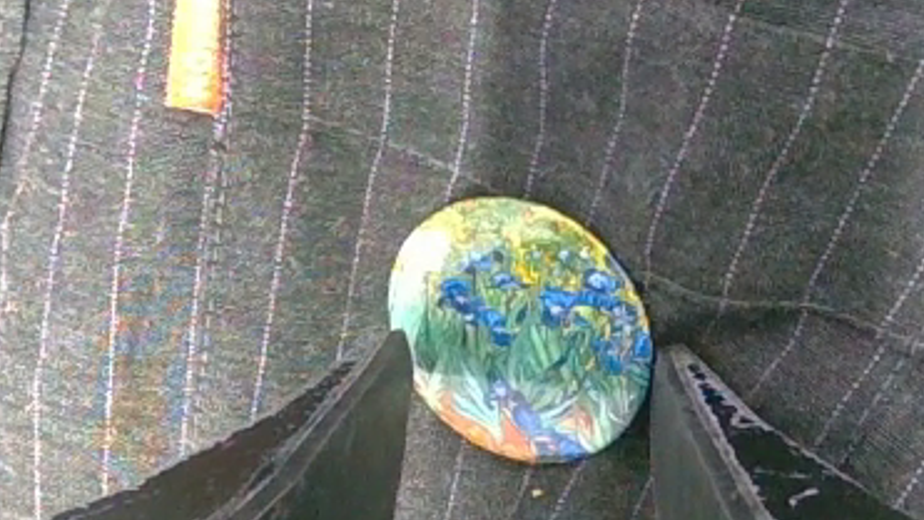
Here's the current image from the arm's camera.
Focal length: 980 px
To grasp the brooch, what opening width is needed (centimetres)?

Approximately 4.2 cm.

